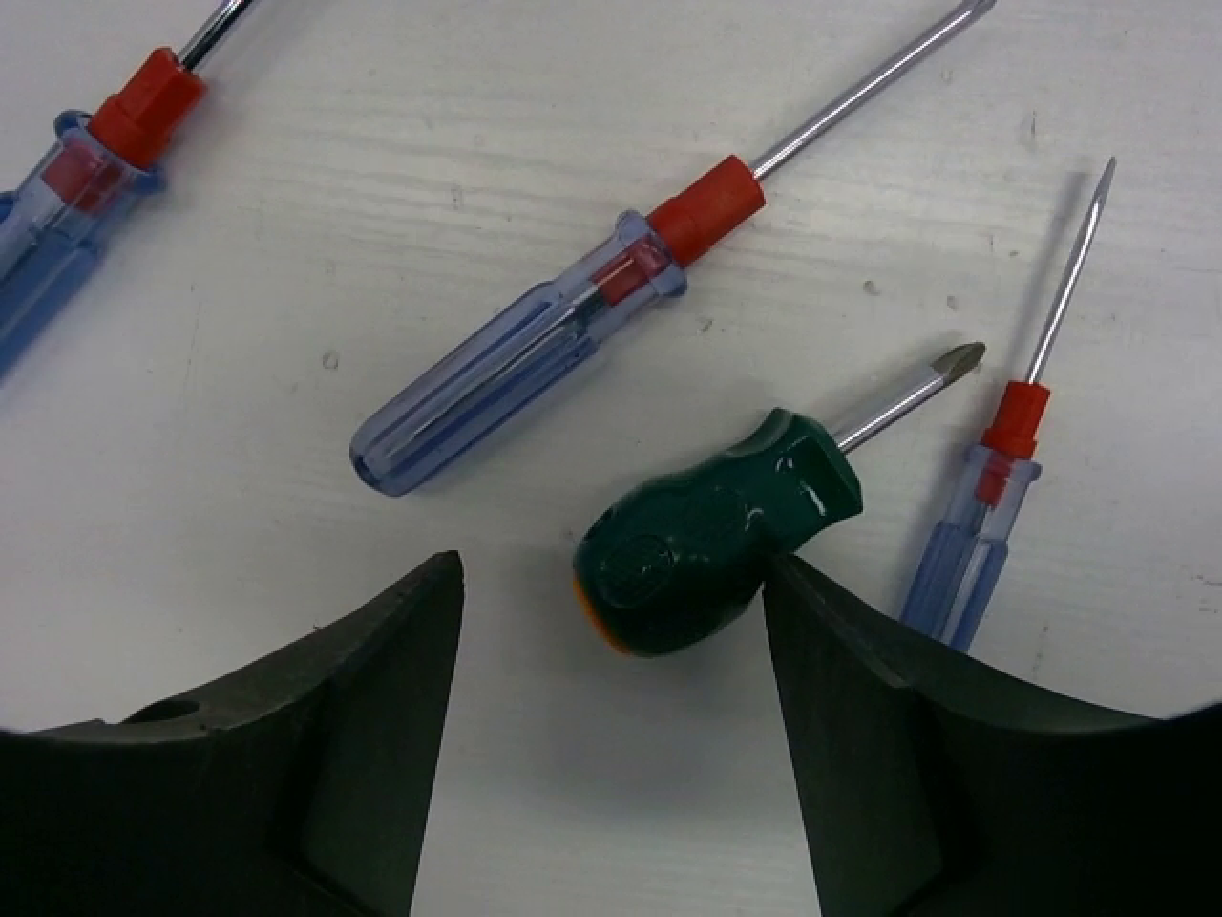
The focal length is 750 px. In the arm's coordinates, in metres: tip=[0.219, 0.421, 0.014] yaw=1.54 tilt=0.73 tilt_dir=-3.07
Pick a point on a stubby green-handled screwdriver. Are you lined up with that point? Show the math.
Stubby green-handled screwdriver: at (716, 535)
Where the gripper would land if lowered vertically: (610, 581)
Gap right in the picture ≈ 0.021 m
Gap up in the picture ≈ 0.010 m
Picture right, in the arm's axes = (cos(yaw), sin(yaw)) = (cos(1.54), sin(1.54)) = (0.031, 1.000)
Picture up, in the arm's axes = (-sin(yaw), cos(yaw)) = (-1.000, 0.031)
Move = gap right * picture right + gap up * picture up = 0.021 * (0.031, 1.000) + 0.010 * (-1.000, 0.031) = (-0.009, 0.021) m
Goal = tip + move = (0.219, 0.421) + (-0.009, 0.021) = (0.210, 0.442) m
Length of the move = sqrt((-0.009)^2 + 0.021^2) = 0.023 m
Lined up (within 0.02 m)? 0.023 >= 0.02, so no
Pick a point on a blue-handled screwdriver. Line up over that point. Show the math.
Blue-handled screwdriver: at (516, 363)
Where the gripper would land if lowered vertically: (610, 581)
Gap right in the picture ≈ -0.020 m
Gap up in the picture ≈ 0.043 m
Picture right, in the arm's axes = (cos(yaw), sin(yaw)) = (cos(1.54), sin(1.54)) = (0.031, 1.000)
Picture up, in the arm's axes = (-sin(yaw), cos(yaw)) = (-1.000, 0.031)
Move = gap right * picture right + gap up * picture up = -0.020 * (0.031, 1.000) + 0.043 * (-1.000, 0.031) = (-0.044, -0.019) m
Goal = tip + move = (0.219, 0.421) + (-0.044, -0.019) = (0.175, 0.402) m
Length of the move = sqrt((-0.044)^2 + (-0.019)^2) = 0.048 m
Lined up to begin with (within 0.02 m)? 0.048 >= 0.02, so no
